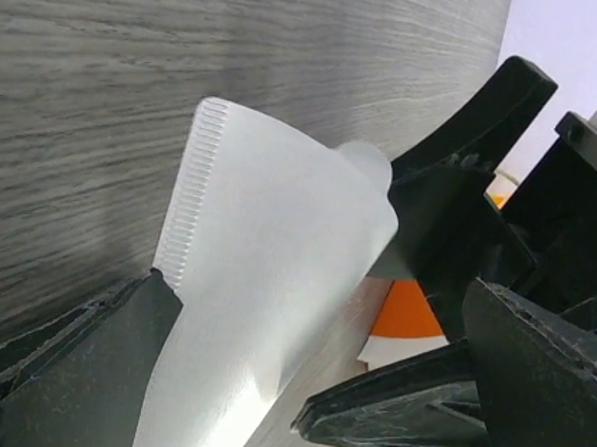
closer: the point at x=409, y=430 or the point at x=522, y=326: the point at x=522, y=326
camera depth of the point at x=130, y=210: 14.5 cm
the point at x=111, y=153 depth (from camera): 13.3 cm
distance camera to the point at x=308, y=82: 21.9 cm
